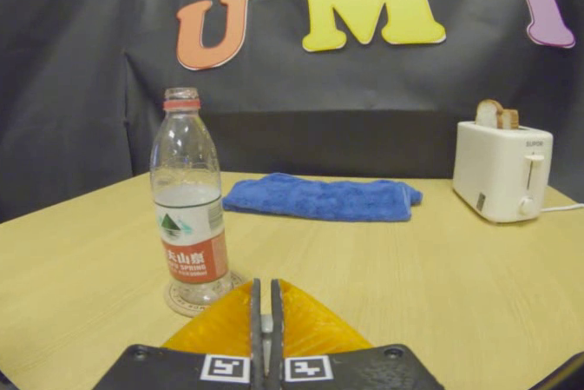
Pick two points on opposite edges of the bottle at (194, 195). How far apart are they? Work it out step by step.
True size ≈ 5.7 cm
Opposite edges: (153, 200), (221, 193)
Apparent size = √((221 - 153)² + (200 - 193)²) = 68 px
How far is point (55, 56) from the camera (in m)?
0.849
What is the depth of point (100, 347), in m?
0.183
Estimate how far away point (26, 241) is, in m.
0.400
